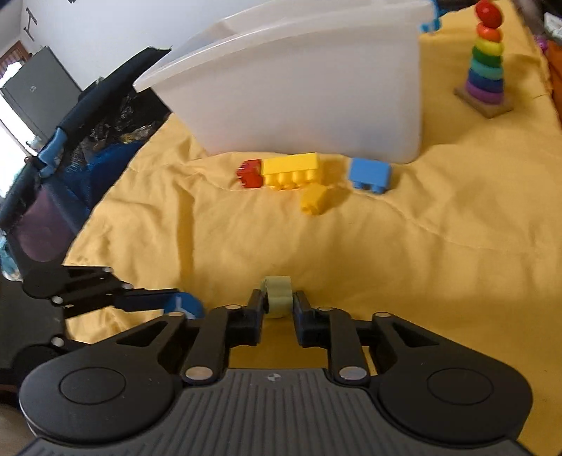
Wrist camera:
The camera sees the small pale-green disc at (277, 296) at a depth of 13.6 centimeters.
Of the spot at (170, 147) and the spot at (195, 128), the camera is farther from the spot at (170, 147).
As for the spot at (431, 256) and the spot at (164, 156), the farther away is the spot at (164, 156).
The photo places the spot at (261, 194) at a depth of 22.6 centimeters.
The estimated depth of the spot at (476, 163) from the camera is 15.7 centimeters.
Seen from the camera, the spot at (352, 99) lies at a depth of 15.7 centimeters.
